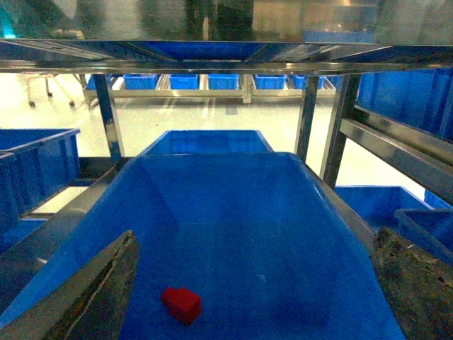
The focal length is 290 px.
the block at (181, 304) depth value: 404 millimetres
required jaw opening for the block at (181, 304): 44 millimetres
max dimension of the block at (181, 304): 63 millimetres
